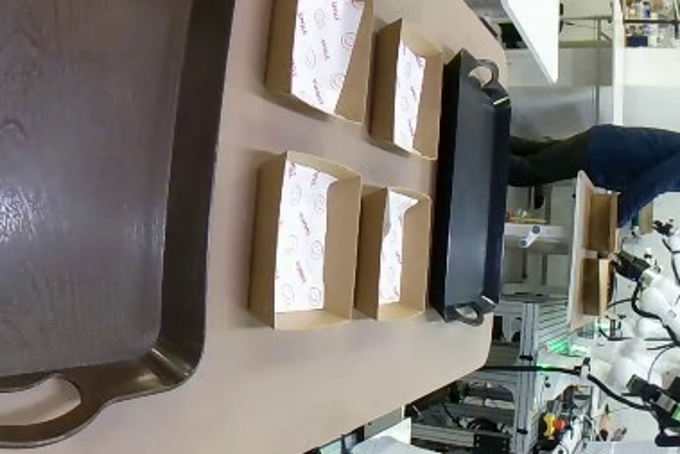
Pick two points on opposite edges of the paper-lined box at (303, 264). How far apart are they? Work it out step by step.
Physical size ≈ 15.7 cm
Endpoints: (299, 328), (311, 157)
Size in pixels = √((311 − 299)² + (328 − 157)²) = 171 px
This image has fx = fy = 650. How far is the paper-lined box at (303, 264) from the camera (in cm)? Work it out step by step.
Depth = focal length × physical size ÷ size in pixels = 650 × 15.7 ÷ 171 = 59.7 cm
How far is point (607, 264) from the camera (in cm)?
263.6
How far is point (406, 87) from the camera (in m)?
0.764
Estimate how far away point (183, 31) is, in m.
0.409
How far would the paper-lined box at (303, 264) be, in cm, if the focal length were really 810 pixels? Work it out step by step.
Depth = focal length × physical size ÷ size in pixels = 810 × 15.7 ÷ 171 = 74.4 cm
